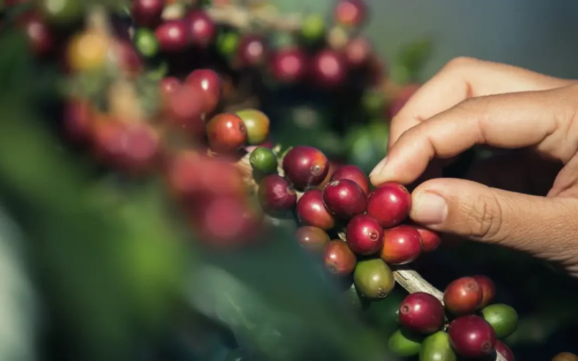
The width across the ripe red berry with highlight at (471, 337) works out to 1.3 cm.
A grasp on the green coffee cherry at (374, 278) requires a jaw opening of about 1.4 cm.
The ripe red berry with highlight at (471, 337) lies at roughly 27.0 cm from the camera.
